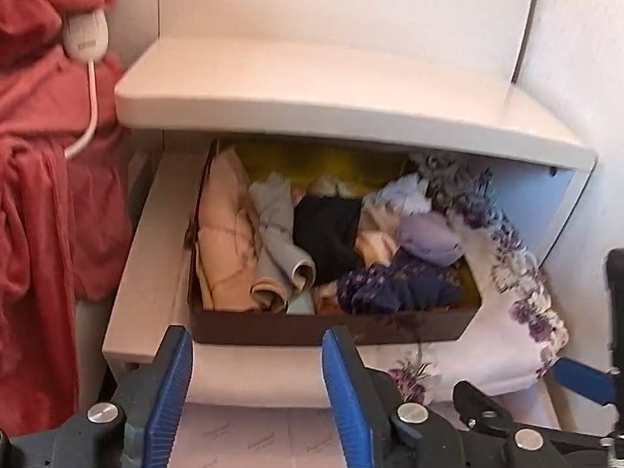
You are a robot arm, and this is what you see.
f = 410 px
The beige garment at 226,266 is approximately 5 centimetres in width.
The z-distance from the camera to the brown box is 35 centimetres.
